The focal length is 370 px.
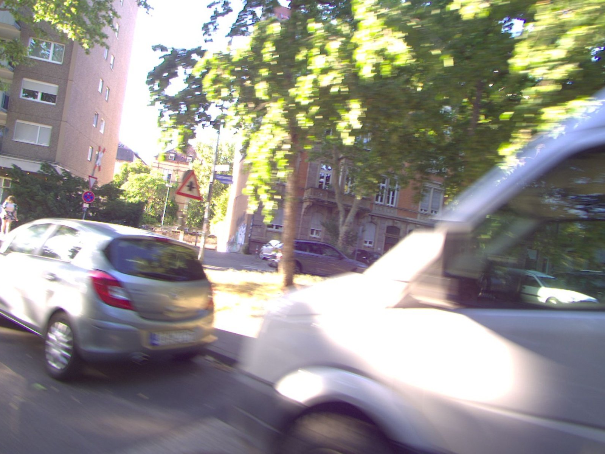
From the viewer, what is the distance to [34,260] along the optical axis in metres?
3.94

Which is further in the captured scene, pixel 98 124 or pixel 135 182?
pixel 135 182

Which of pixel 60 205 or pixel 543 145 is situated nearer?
pixel 543 145

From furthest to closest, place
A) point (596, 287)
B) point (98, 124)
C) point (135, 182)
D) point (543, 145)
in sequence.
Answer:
1. point (135, 182)
2. point (98, 124)
3. point (543, 145)
4. point (596, 287)

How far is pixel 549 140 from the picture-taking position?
66.7 inches

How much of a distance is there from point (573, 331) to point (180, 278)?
137 inches

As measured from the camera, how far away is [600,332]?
2703 millimetres

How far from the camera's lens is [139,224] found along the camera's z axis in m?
21.1

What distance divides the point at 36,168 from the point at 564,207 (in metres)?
28.5

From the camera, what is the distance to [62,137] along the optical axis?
81.9 feet

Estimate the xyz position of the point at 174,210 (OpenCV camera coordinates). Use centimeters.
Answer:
(-2637, -323, 7534)

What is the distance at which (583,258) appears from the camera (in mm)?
1460

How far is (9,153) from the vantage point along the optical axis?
24.2 meters

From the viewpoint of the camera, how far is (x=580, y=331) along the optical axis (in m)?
2.76

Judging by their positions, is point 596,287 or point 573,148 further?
point 573,148

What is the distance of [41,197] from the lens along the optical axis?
18304mm

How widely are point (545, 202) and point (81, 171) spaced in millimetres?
33163

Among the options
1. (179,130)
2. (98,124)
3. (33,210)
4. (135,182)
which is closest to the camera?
(179,130)

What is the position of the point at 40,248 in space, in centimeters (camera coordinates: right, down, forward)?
(-293, 23, 403)

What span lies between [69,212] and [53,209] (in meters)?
0.95

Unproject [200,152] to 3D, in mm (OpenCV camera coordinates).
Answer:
(-19248, -13459, 69960)

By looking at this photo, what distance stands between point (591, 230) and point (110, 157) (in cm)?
3976

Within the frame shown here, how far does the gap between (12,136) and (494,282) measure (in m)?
31.1
